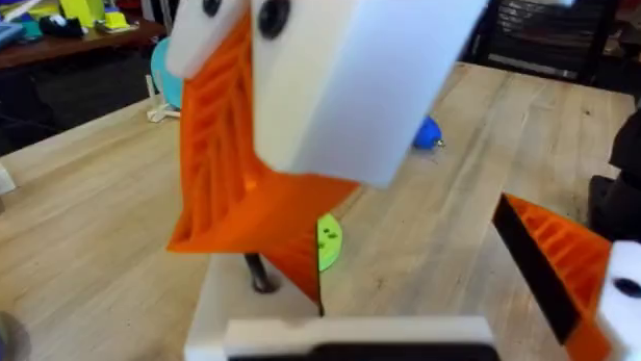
[INFO] pixel 128,92 depth value (millimetres): 2739
[INFO] camera proximity pixel 63,319 vs pixel 56,254: pixel 63,319
[INFO] pixel 249,83 camera distance (millimetres): 113
[INFO] pixel 382,55 depth (from camera) (millimetres): 83
[INFO] depth of pixel 409,37 (millimetres): 84
[INFO] pixel 128,92 → pixel 56,254 length (millimetres): 2713
[INFO] depth of pixel 386,307 (millimetres): 336
